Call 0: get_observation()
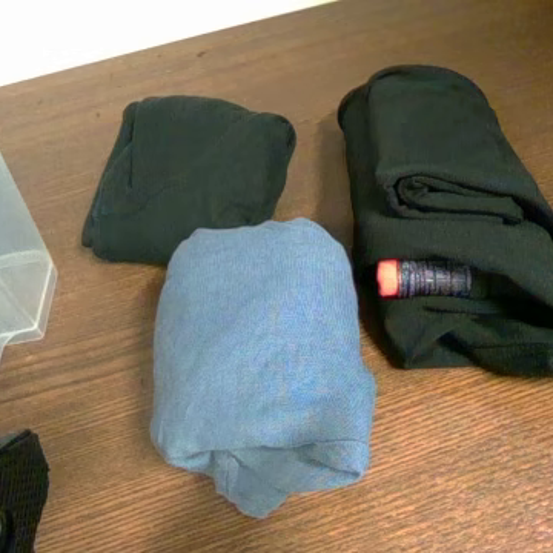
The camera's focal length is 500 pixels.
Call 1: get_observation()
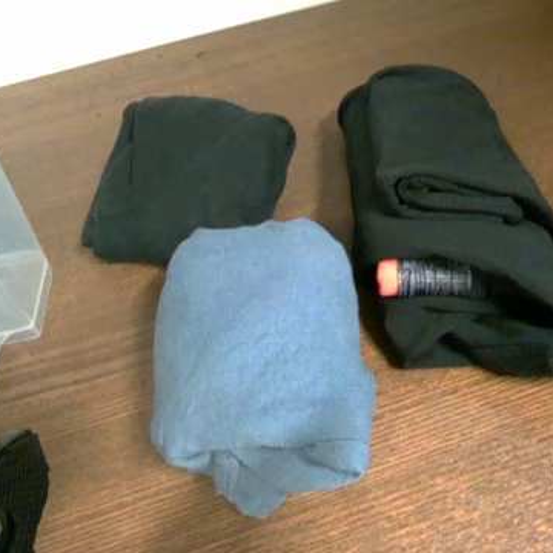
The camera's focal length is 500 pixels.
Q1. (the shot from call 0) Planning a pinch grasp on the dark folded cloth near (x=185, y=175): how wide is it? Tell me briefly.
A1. About 10.9 cm across.

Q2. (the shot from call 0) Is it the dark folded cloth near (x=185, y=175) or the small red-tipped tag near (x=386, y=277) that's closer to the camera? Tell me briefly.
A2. The small red-tipped tag, by the look of it.

